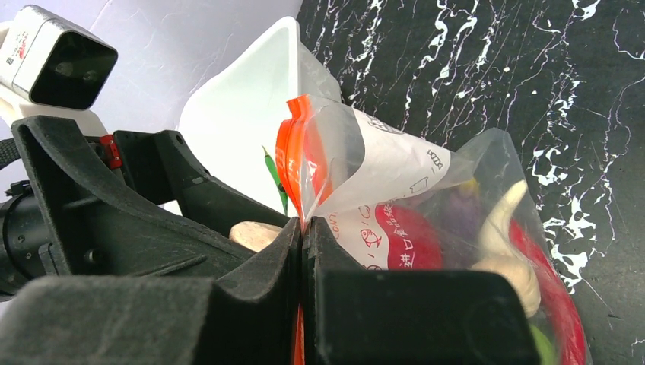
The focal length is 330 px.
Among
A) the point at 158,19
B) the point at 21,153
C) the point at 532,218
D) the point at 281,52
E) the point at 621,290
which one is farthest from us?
the point at 158,19

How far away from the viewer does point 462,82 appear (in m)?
0.424

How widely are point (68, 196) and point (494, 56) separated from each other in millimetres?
450

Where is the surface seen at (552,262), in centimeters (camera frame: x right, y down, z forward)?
(21.2, 7.1, 30.2)

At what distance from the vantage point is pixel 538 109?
1.154ft

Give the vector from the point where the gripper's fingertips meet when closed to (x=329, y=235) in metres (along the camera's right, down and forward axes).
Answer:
(0.011, 0.000, -0.032)

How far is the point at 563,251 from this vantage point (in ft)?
0.983

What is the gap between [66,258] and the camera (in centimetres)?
12.8

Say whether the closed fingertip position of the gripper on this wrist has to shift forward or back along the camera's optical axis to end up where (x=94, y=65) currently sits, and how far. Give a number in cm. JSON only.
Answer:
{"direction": "forward", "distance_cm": 3.5}

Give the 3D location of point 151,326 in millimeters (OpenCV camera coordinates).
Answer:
(-16, 13, 30)

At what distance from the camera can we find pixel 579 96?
13.02 inches

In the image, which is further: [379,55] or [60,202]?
[379,55]

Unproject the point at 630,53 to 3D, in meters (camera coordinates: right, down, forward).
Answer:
(0.295, -0.127, 0.314)

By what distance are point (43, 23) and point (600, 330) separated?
42.8 cm

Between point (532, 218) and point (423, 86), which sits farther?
point (423, 86)

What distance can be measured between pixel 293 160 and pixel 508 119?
1.076 feet

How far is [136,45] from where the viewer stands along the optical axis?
588mm

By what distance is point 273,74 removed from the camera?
0.567 m

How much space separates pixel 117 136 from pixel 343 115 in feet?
0.431

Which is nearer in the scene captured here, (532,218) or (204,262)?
(204,262)

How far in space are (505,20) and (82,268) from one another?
49.3 cm

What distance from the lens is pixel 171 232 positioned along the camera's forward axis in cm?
14.2

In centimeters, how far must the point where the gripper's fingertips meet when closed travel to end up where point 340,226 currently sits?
2.2

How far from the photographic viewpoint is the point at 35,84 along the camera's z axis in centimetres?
16.0

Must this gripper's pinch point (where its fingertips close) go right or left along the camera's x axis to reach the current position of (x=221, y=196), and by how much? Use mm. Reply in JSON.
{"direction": "left", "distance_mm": 61}

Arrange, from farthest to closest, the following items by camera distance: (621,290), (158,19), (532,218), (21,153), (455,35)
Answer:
(158,19) > (455,35) > (532,218) > (621,290) > (21,153)

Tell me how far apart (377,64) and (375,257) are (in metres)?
0.435
